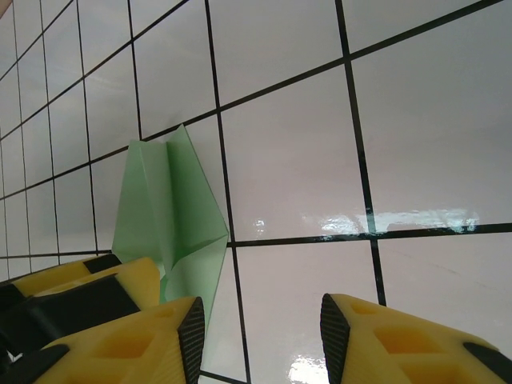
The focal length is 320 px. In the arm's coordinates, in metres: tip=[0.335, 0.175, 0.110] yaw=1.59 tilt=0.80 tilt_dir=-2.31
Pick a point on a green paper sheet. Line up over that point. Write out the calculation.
Green paper sheet: at (170, 222)
Going straight down, the gripper lands at: (370, 264)
Offset right in the picture ~ -0.159 m
Offset up in the picture ~ 0.023 m
Picture right, in the arm's axes = (cos(yaw), sin(yaw)) = (cos(1.59), sin(1.59)) = (-0.019, 1.000)
Picture up, in the arm's axes = (-sin(yaw), cos(yaw)) = (-1.000, -0.019)
Move = offset right * picture right + offset up * picture up = -0.159 * (-0.019, 1.000) + 0.023 * (-1.000, -0.019) = (-0.020, -0.159) m
New position = tip + move = (0.335, 0.175) + (-0.020, -0.159) = (0.315, 0.016) m
Distance to move = sqrt((-0.020)**2 + (-0.159)**2) = 0.160 m
Already lined up (within 0.02 m)? 0.160 >= 0.02, so no
